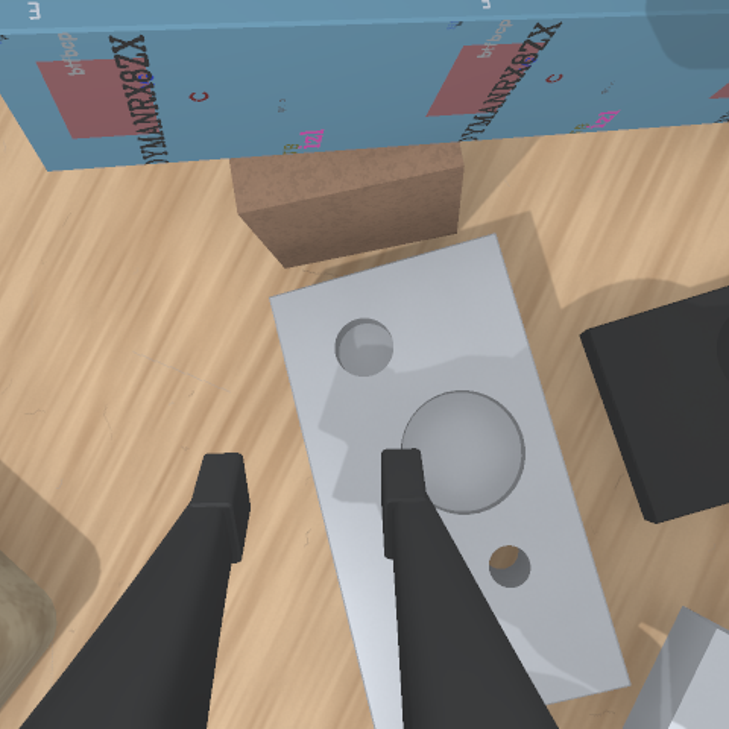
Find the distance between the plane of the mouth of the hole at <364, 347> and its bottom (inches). 0.3
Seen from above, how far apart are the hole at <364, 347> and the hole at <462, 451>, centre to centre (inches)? 1.5
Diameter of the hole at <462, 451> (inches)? 1.3
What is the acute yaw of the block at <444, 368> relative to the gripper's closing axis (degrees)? 77
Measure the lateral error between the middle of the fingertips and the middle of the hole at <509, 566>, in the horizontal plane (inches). 1.9
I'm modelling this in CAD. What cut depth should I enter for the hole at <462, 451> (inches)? 0.3
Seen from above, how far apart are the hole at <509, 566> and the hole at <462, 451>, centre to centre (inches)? 1.2
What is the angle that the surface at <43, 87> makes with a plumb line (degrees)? 0
